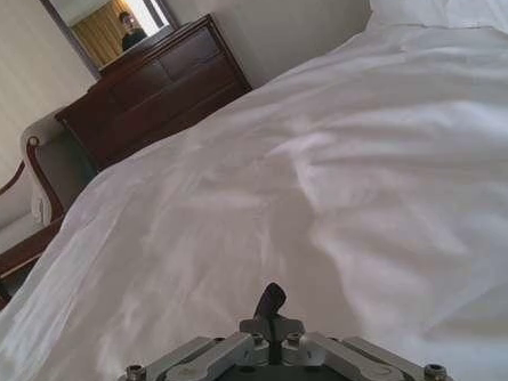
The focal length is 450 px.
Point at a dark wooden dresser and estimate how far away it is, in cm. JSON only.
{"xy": [164, 89], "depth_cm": 277.8}
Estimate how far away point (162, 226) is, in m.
0.768
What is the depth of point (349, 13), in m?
3.045
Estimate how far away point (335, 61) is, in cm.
114.1
